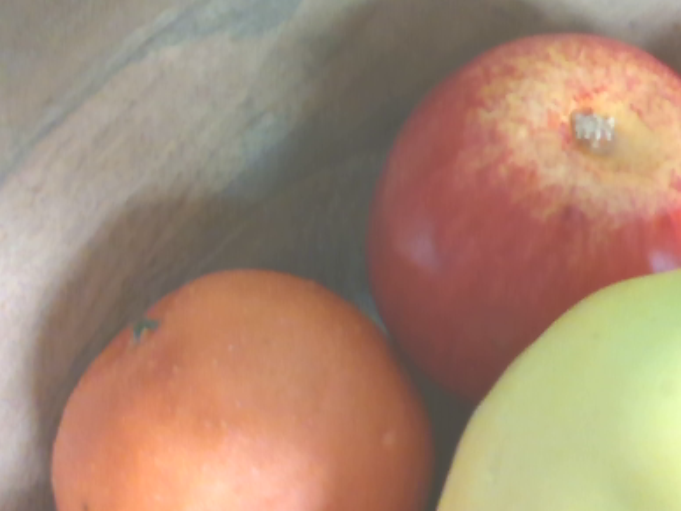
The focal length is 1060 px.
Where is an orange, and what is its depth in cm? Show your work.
Pixel: (244, 443)
Edge pixels: (57, 439), (430, 439)
Span in the image = 430 − 57 = 373 px
Real span ≈ 7.2 cm
Distance = focal length × real span / span in the image = 1060 × 7.2 / 373 = 20.5 cm
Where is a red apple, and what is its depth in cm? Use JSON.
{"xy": [550, 199], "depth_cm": 19.5}
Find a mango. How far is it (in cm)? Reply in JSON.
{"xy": [646, 455], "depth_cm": 15.0}
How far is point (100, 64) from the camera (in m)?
0.222
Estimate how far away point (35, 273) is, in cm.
23.2
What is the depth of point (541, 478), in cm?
15.4
